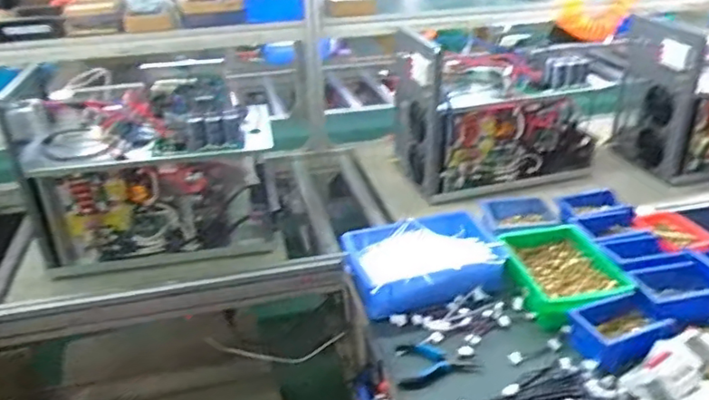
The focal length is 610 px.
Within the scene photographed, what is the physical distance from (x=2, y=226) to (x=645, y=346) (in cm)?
171.7

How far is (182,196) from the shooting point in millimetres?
1435

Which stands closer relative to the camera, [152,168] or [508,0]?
[152,168]

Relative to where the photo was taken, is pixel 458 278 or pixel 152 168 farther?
pixel 152 168

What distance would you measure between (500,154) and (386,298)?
716mm

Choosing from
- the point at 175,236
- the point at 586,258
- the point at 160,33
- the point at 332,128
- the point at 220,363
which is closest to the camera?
the point at 586,258

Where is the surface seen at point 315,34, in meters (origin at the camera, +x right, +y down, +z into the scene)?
(-0.120, -0.508, 1.886)

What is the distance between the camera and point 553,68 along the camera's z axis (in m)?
1.671

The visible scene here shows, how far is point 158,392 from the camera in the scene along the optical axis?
1949mm

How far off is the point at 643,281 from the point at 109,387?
5.479 feet

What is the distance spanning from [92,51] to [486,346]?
59.81 inches

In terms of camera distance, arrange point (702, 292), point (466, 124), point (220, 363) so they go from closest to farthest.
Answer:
point (702, 292) < point (466, 124) < point (220, 363)

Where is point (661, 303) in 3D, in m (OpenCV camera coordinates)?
(0.566, 0.190, 1.117)

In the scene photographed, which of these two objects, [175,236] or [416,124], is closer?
[175,236]

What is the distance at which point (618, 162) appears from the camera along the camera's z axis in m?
1.941

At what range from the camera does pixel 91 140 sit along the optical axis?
4.730ft

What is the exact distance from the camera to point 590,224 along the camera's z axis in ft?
4.630

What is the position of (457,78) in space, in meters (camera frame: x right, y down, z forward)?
(0.296, -0.347, 1.744)

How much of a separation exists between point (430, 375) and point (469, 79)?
0.970 m

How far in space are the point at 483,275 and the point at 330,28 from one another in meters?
1.144

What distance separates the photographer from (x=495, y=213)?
144.5 centimetres

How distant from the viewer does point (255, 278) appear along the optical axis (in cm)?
140.1

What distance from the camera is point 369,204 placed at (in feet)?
7.326
